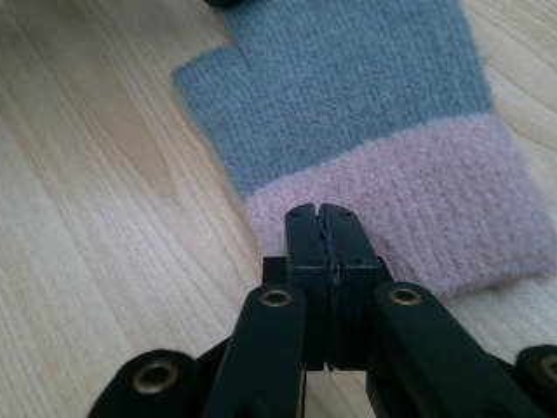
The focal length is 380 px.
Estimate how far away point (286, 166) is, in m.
0.12
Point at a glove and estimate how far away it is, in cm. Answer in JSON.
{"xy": [340, 103], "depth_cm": 13.3}
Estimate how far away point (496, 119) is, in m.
0.12
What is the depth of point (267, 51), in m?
0.14
